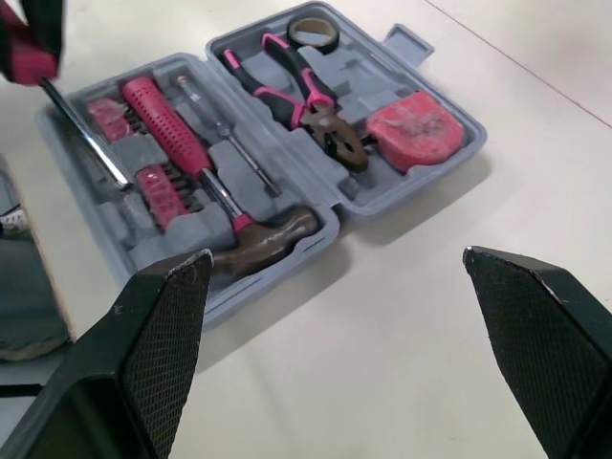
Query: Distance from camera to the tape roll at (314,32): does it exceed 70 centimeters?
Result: no
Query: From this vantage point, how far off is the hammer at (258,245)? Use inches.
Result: 8.3 inches
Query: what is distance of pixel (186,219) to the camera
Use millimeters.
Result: 218 millimeters
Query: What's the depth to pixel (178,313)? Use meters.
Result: 0.077 meters
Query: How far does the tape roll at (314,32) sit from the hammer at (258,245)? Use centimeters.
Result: 21.4 centimeters
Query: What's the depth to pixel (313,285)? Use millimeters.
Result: 217 millimeters
